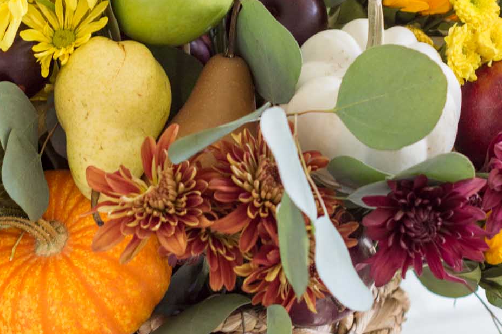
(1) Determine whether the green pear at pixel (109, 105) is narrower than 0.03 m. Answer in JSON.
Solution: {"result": false}
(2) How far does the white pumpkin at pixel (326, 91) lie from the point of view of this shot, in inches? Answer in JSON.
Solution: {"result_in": 35.3}
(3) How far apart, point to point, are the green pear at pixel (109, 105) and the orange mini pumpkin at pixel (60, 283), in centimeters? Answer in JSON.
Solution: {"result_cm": 9.9}
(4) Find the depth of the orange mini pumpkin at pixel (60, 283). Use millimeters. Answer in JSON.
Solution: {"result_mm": 909}
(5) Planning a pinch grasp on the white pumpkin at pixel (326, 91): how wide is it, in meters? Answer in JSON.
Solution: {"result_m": 0.091}
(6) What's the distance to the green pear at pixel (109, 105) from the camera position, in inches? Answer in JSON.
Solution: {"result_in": 35.5}
